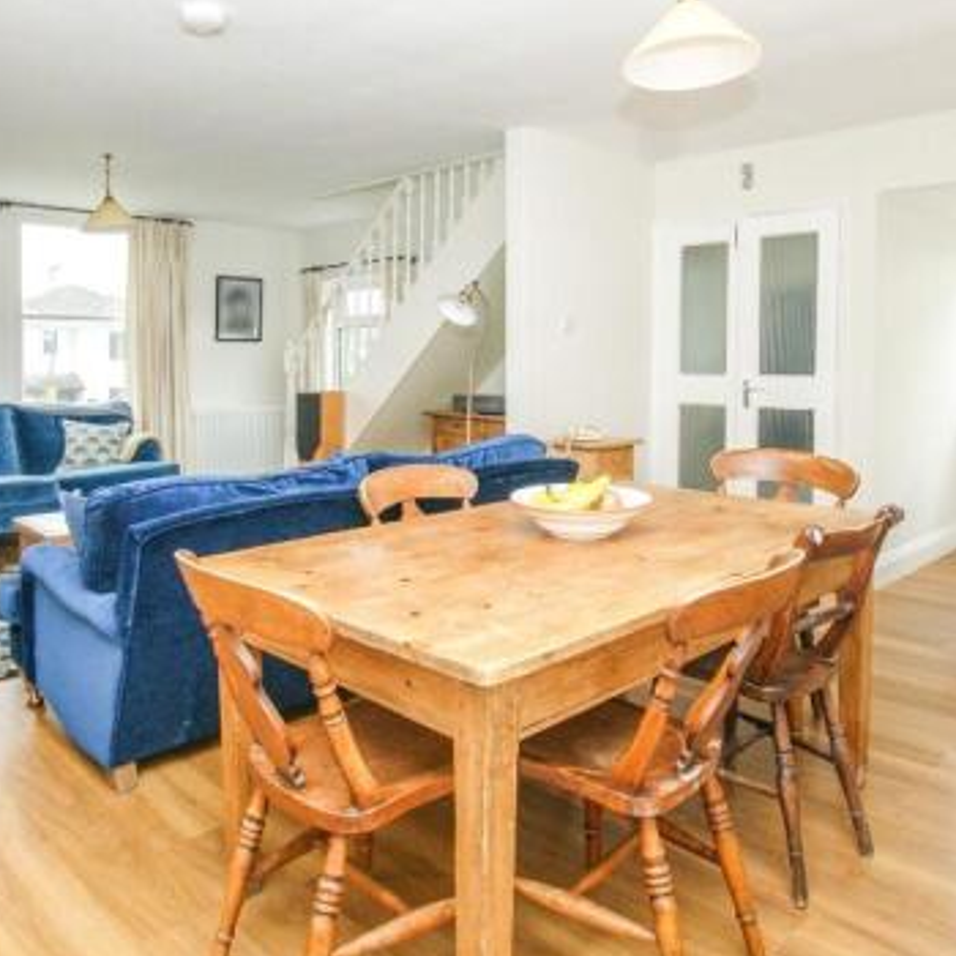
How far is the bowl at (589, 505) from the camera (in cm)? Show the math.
Edges: (515, 506), (651, 494)
Real size ≈ 36.0 cm
Size in pixels = √((651 - 515)² + (506 - 494)²) = 137 px
Focal length ≈ 750 px
Distance = focal length × real size / size in pixels = 750 × 36.0 / 137 = 197.1 cm
